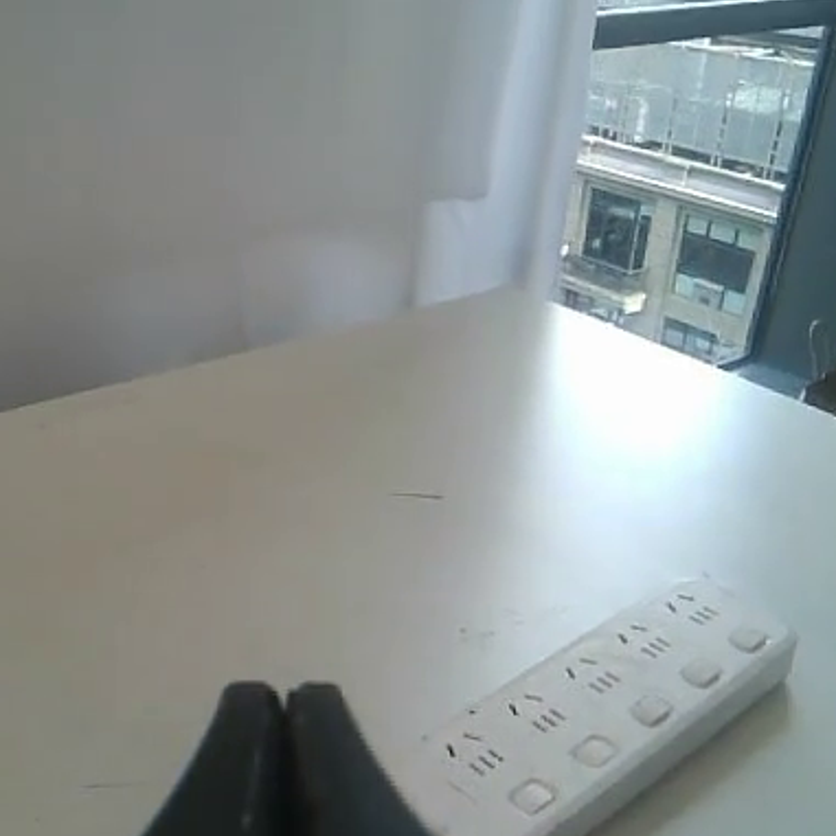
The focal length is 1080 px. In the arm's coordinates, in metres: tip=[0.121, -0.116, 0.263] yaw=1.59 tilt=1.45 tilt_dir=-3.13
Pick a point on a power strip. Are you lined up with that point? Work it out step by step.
Power strip: pixel (575, 736)
Where the gripper would land if it went straight down: below the picture
Offset right in the picture ~ 0.134 m
Offset up in the picture ~ 0.269 m
Picture right, in the arm's axes = (cos(yaw), sin(yaw)) = (cos(1.59), sin(1.59)) = (-0.019, 1.000)
Picture up, in the arm's axes = (-sin(yaw), cos(yaw)) = (-1.000, -0.019)
Move = offset right * picture right + offset up * picture up = 0.134 * (-0.019, 1.000) + 0.269 * (-1.000, -0.019) = (-0.272, 0.129) m
Goal = tip + move = (0.121, -0.116) + (-0.272, 0.129) = (-0.151, 0.013) m
Distance to move = sqrt((-0.272)**2 + 0.129**2) = 0.301 m
Lined up (within 0.02 m)? 0.301 >= 0.02, so no
